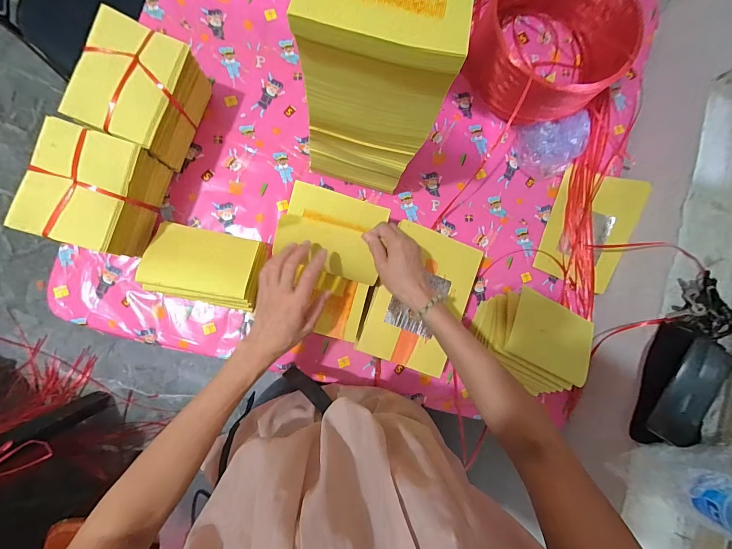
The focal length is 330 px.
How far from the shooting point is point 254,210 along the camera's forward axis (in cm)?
60.9

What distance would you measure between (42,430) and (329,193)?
3.949 ft

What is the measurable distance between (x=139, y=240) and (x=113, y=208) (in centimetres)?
9.5

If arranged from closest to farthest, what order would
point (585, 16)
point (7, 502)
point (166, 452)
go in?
1. point (166, 452)
2. point (585, 16)
3. point (7, 502)

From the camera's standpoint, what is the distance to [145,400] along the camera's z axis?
1260 millimetres

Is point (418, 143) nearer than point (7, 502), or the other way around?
point (418, 143)

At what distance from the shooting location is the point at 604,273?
0.668 meters

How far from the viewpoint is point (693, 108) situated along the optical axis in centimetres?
61.5

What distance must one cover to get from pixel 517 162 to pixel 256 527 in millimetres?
714

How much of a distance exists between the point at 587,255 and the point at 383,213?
17.37 inches

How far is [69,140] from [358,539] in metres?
0.576

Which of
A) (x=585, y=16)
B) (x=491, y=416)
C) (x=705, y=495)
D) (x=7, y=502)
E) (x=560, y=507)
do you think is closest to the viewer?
(x=560, y=507)

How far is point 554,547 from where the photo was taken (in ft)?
0.960

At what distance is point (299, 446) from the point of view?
0.320m

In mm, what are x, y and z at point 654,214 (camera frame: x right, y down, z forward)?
(565, -118, 649)

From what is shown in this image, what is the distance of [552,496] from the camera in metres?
0.317

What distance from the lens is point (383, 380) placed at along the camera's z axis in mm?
624

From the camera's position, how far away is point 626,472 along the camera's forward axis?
0.519 meters

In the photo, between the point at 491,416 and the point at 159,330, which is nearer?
the point at 491,416

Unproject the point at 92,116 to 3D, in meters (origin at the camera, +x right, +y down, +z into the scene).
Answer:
(-0.372, -0.214, 0.451)

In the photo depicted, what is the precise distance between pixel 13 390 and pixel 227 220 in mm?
1256

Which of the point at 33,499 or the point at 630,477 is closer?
the point at 630,477

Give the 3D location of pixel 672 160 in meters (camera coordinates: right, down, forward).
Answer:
(0.585, -0.218, 0.632)
